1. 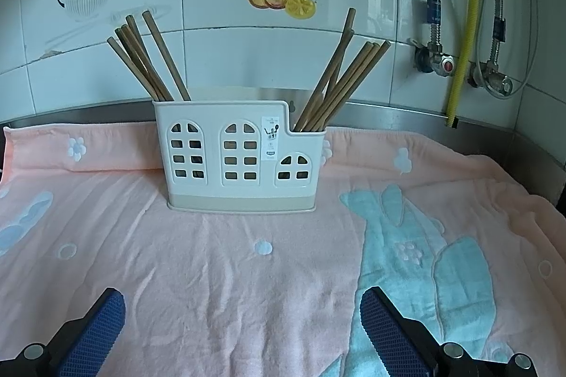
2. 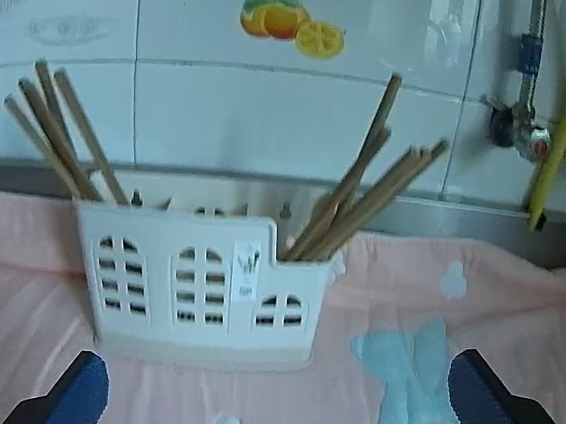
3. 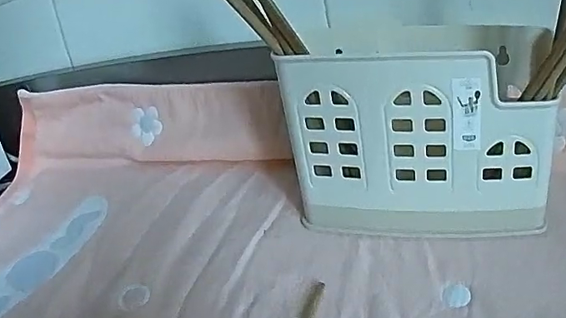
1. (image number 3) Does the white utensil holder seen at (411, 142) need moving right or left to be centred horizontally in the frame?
left
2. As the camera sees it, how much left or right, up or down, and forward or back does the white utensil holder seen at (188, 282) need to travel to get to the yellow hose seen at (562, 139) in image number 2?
right 38.2 centimeters / up 14.1 centimeters / forward 8.3 centimeters
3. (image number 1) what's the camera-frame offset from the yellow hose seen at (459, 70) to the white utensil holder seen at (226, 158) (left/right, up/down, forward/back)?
left 38.0 centimeters / down 17.4 centimeters / back 1.8 centimeters
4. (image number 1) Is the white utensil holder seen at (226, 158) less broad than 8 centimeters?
no
